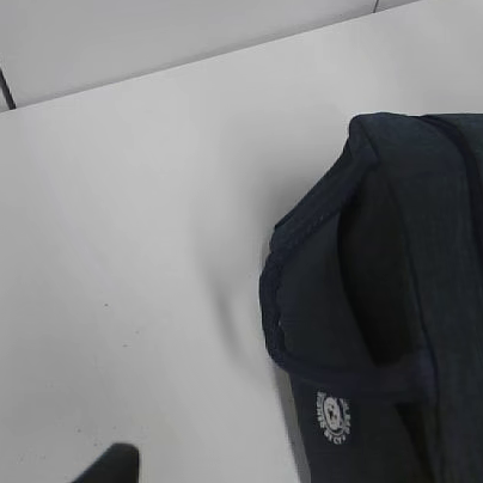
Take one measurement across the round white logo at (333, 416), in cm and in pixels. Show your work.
Real size ~ 3.0 cm
Endpoints: (333, 397), (333, 442)
Apparent size = 442 - 397 = 45 px
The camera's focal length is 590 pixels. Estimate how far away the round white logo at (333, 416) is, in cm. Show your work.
Depth = focal length * real size / apparent size = 590 * 3.0 / 45 = 39.3 cm
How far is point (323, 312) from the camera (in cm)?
38.7
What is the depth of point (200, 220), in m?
0.528
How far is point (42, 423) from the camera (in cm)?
43.2
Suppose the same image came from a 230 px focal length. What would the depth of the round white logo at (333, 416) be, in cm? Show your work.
Depth = focal length * real size / apparent size = 230 * 3.0 / 45 = 15.3 cm
